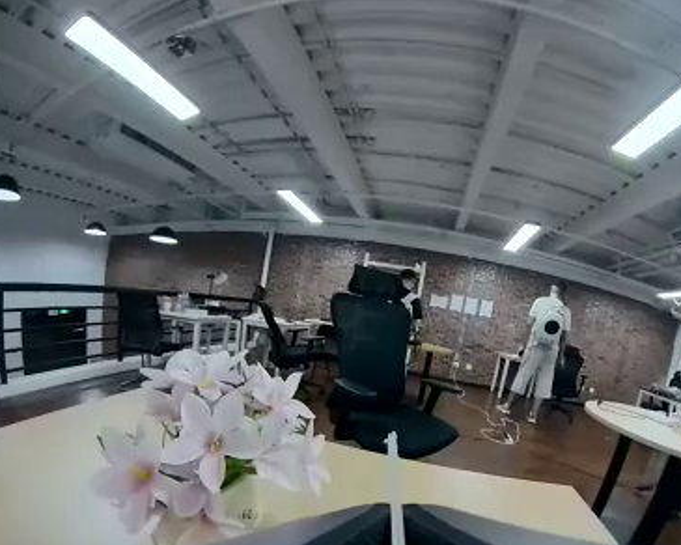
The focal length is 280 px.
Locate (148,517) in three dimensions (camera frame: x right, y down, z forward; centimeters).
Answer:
(-12.8, 13.7, 11.6)

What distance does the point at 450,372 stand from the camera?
4.355 m

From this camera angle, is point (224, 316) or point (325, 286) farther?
point (325, 286)

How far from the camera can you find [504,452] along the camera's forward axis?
5.888 ft

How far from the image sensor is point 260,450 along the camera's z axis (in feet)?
0.535

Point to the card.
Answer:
[398,542]

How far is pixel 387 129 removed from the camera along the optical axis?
2.942m

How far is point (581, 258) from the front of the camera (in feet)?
13.166

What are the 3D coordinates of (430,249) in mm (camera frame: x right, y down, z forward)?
(1491, -436, 4728)

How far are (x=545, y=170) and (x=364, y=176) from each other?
7.457 ft

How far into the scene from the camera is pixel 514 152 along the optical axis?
102.66 inches

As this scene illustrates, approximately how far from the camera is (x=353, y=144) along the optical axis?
334.6 centimetres

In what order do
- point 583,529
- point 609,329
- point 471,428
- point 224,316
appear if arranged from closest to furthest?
point 583,529, point 471,428, point 224,316, point 609,329

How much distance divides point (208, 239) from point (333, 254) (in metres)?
2.452

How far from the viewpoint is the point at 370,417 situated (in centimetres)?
113.7

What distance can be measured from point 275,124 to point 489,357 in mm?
4582

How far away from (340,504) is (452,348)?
15.368 feet

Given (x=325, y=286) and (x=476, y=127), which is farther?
(x=325, y=286)
